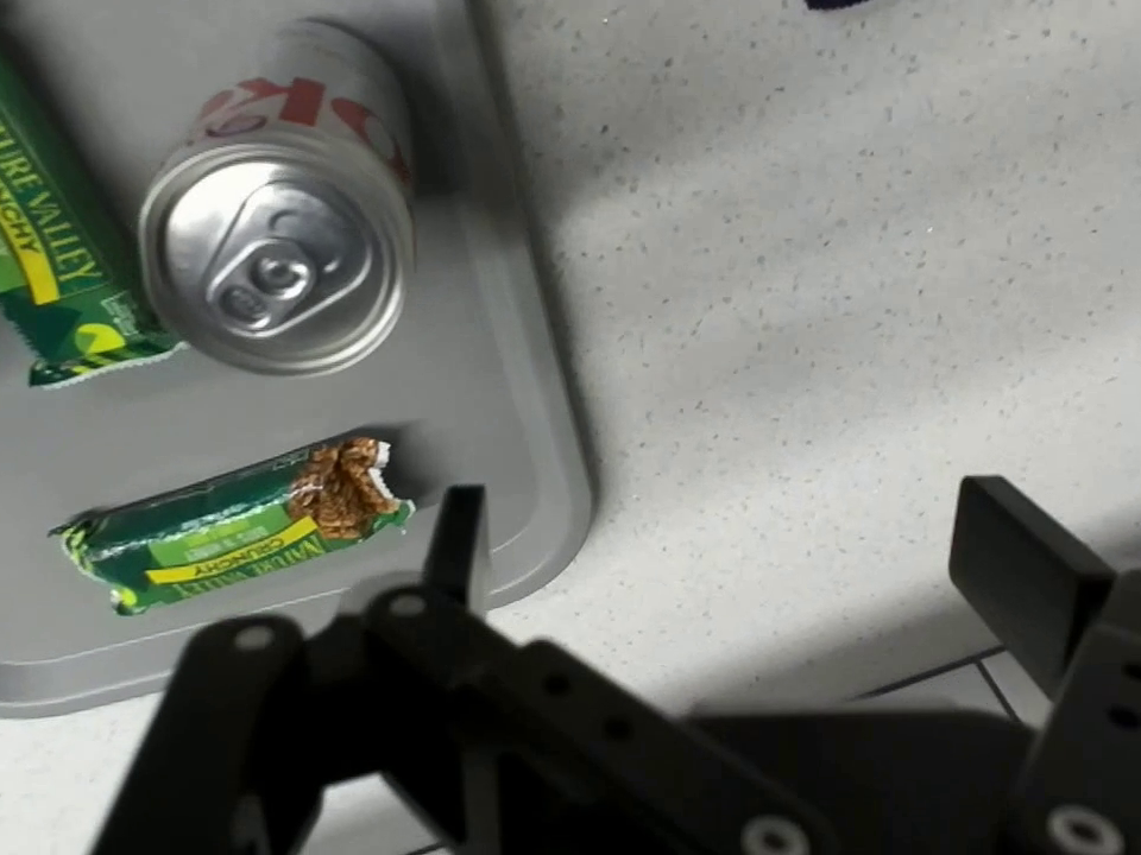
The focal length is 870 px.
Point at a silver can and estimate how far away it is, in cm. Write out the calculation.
Location: (278, 215)
Opposite edges: (146, 198), (409, 198)
Size in the image = 409 - 146 = 263 px
True size ≈ 5.1 cm
Distance from the camera = focal length × true size / size in the image = 870 × 5.1 / 263 = 16.9 cm
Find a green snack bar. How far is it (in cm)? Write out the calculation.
Location: (246, 524)
Opposite edges: (83, 572), (382, 480)
Size in the image = √((382 - 83)² + (572 - 480)²) = 313 px
True size ≈ 12.0 cm
Distance from the camera = focal length × true size / size in the image = 870 × 12.0 / 313 = 33.4 cm
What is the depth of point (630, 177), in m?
0.293
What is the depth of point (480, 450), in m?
0.351
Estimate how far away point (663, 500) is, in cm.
38.5
